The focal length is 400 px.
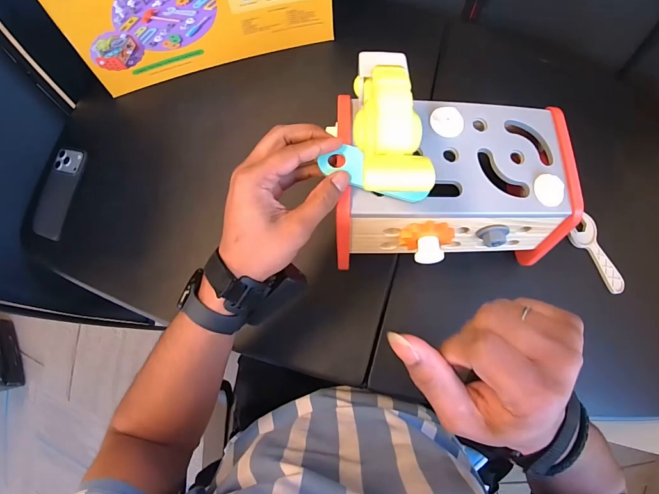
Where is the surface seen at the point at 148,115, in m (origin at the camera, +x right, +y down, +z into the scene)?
(-0.291, -0.200, 0.554)

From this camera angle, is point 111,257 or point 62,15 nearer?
point 62,15

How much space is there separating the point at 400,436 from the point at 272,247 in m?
0.23

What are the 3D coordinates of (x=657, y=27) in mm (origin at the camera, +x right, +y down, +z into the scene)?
(645, -418, 480)

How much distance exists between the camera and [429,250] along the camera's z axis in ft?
1.20

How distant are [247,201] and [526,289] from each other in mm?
400

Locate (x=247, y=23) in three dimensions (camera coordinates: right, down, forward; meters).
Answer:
(-0.126, -0.319, 0.497)

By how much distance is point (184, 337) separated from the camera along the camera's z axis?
13.19 inches

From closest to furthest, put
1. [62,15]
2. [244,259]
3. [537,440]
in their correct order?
[537,440], [244,259], [62,15]

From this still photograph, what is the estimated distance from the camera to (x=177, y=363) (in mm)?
332

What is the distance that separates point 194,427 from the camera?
36.3 cm

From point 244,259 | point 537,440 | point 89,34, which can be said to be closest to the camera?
point 537,440

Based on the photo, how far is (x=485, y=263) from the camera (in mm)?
485

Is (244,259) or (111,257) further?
(111,257)

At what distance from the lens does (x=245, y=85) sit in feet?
1.85

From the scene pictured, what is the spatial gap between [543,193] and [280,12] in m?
0.43

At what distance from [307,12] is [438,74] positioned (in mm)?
221

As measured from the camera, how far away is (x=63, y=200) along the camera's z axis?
0.52 meters

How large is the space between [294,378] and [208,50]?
19.54 inches

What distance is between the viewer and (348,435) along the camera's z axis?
37.7 centimetres

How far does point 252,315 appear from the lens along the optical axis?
376 mm

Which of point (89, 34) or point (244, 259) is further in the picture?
point (89, 34)

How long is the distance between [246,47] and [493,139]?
1.316ft
